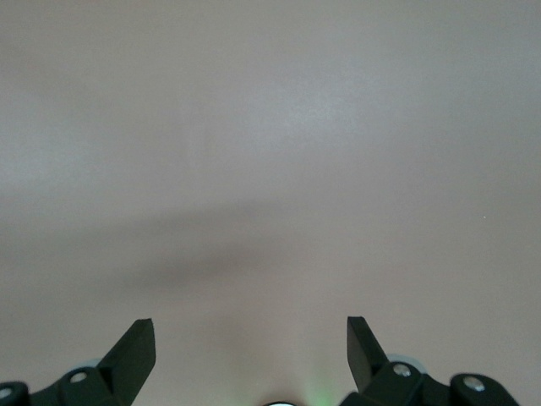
Checking: how far is point (x=423, y=52) from my camera right now? Give it in centimeters. Roughly is fine.
=> About 61 cm
closer one? point (x=304, y=391) / point (x=480, y=88)
=> Point (x=480, y=88)
Roughly how far is point (x=33, y=322) from point (x=304, y=391) in the actual scene? Give it in centimeters. Roughly is fine.
=> About 60 cm
Now find how far point (x=24, y=113) is from point (x=285, y=300). Give it in centimeters. Roughly is fine.
=> About 63 cm
Using depth, how far is point (x=480, y=88) from point (x=241, y=53)? Give it in centimeters. Roughly is fine.
=> About 46 cm
